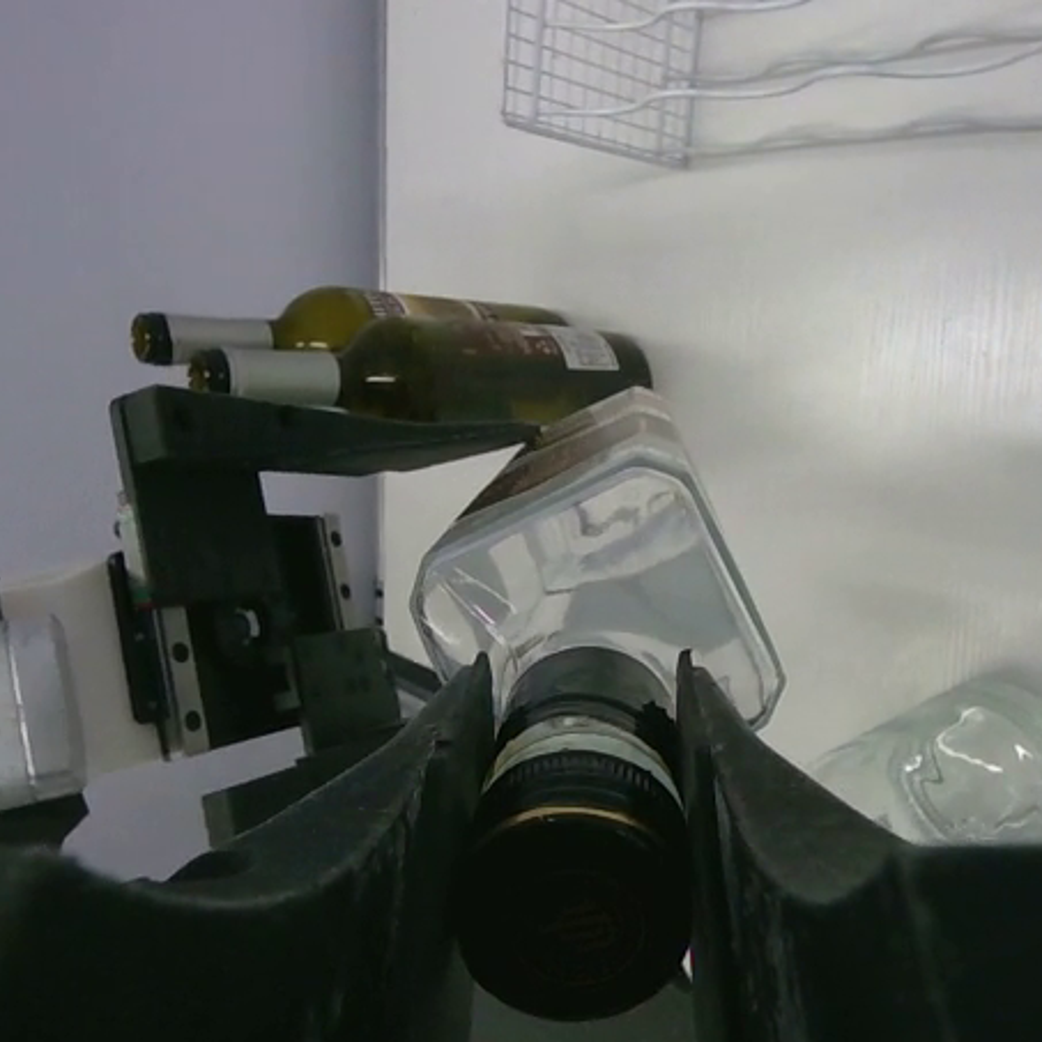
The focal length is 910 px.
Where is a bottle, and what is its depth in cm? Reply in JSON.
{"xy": [327, 316], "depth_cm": 52.8}
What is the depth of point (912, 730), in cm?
51.4
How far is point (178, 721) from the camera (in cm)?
25.3
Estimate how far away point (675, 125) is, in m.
0.58
